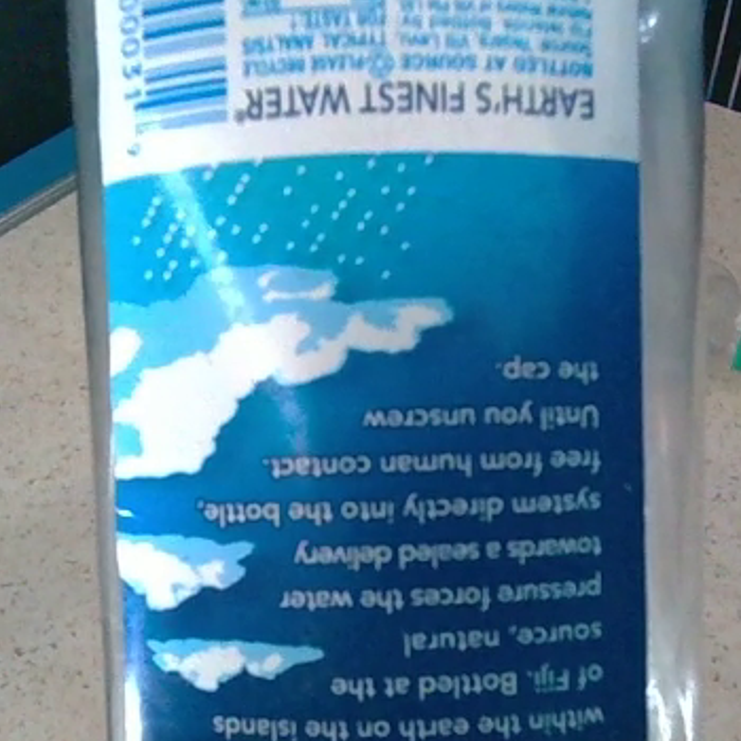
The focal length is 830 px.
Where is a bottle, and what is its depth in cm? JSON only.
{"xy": [390, 210], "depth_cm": 5.8}
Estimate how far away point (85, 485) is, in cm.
47.0
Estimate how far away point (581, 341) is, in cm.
6.0
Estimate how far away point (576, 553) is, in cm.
6.1
